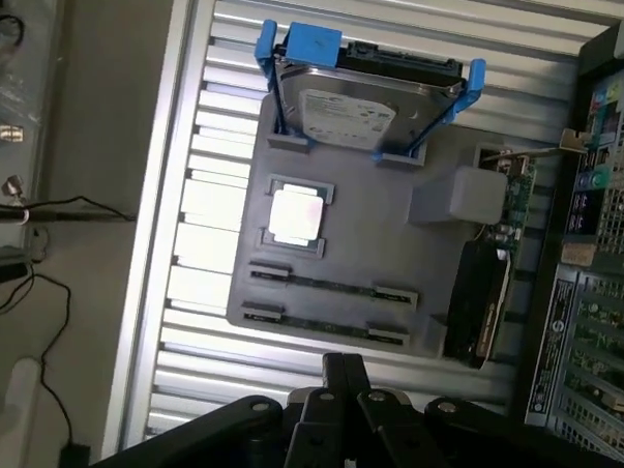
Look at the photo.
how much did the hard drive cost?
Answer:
can't tell from the photo
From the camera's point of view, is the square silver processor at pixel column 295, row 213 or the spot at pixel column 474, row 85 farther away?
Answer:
square silver processor
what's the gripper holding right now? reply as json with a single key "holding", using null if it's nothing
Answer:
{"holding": null}
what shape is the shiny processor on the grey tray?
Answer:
roughly square
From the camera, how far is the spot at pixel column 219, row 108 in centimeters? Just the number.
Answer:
36.9
